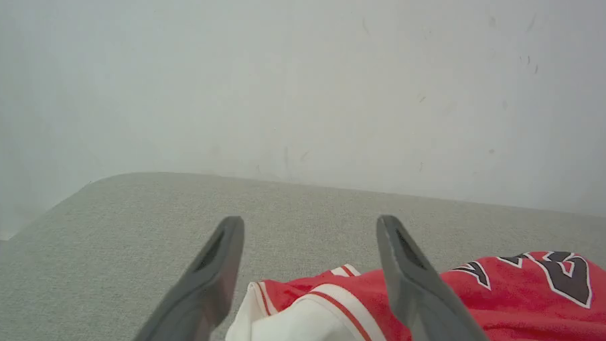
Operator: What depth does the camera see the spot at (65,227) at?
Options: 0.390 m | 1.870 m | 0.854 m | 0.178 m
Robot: 0.390 m
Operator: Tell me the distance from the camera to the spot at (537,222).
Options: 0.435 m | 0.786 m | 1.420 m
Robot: 0.435 m
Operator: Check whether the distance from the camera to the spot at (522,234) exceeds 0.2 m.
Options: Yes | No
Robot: Yes
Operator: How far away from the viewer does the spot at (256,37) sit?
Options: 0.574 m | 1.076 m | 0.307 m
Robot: 0.574 m
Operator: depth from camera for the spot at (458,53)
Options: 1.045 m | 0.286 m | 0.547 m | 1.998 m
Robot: 0.547 m
